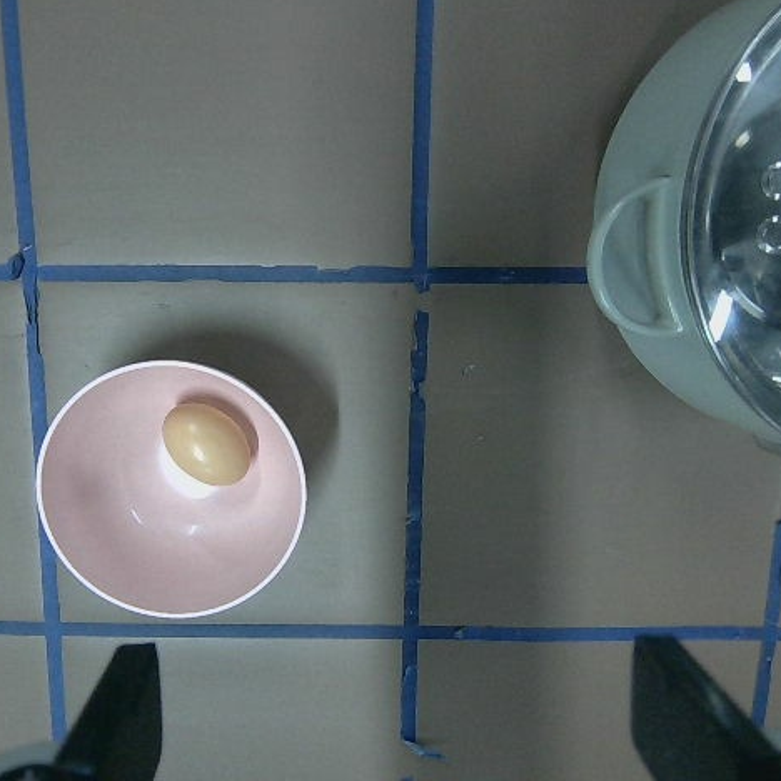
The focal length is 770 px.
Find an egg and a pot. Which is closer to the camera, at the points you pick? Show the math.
Egg: pixel (204, 443), depth ~ 45.3 cm
Pot: pixel (746, 87), depth ~ 32.3 cm
Compare the depths: 32.3 < 45.3
Answer: pot
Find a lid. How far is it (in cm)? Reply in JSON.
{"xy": [771, 189], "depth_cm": 41.6}
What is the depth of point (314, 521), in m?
0.501
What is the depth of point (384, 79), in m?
0.448
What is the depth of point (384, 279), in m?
0.470
